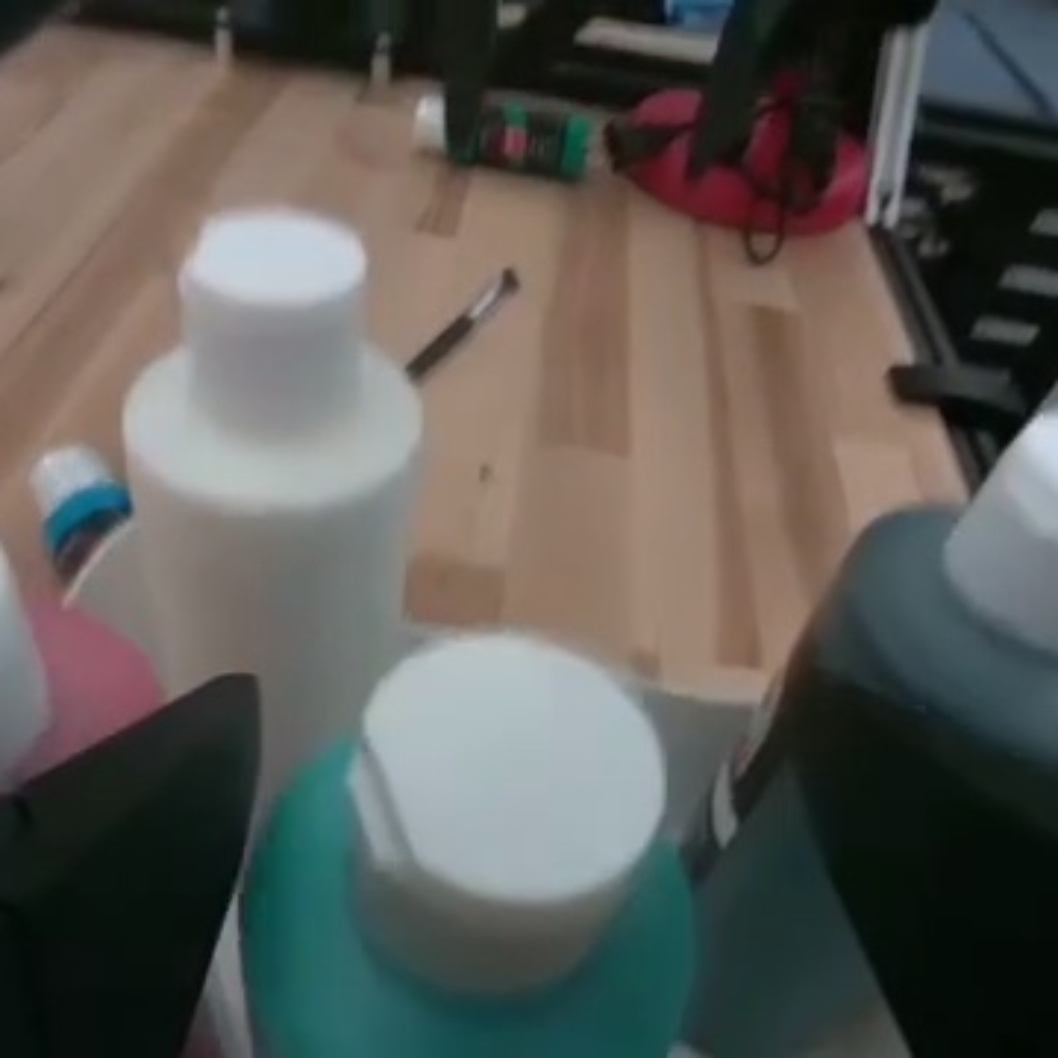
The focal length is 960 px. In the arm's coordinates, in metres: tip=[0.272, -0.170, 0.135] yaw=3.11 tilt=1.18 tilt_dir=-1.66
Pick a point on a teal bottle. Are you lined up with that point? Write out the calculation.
Teal bottle: at (501, 809)
Spot straight below the gripper: below the image
Error right in the image: about -0.009 m
Error up in the image: about -0.025 m (measured parallel to the ground, though from here the point appears above the landing spot)
Image right, in the arm's axes = (cos(yaw), sin(yaw)) = (cos(3.11), sin(3.11)) = (-1.000, 0.032)
Image up, in the arm's axes = (-sin(yaw), cos(yaw)) = (-0.032, -1.000)
Move = error right * image right + error up * image up = -0.009 * (-1.000, 0.032) + (-0.025) * (-0.032, -1.000) = (0.010, 0.025) m
Target = tip + move = (0.272, -0.170) + (0.010, 0.025) = (0.282, -0.145) m
Length of the move = sqrt(0.010^2 + 0.025^2) = 0.027 m
Lined up (within 0.02 m)? 0.027 >= 0.02, so no
